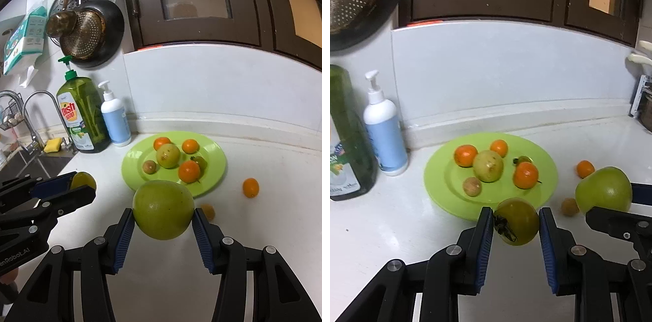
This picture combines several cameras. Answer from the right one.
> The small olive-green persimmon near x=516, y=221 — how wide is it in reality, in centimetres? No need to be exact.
~3 cm
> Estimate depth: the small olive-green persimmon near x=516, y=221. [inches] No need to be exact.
~4 in
